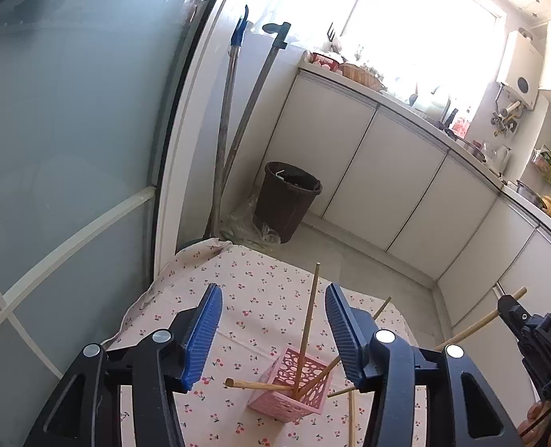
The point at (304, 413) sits 9.5 in from the camera.
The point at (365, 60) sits 52.8 in from the camera.
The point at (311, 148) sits 45.0 in from the camera.
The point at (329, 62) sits 39.9 in from the camera.
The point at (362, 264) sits 49.4 in from the camera.
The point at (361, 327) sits 3.3 in from the camera.
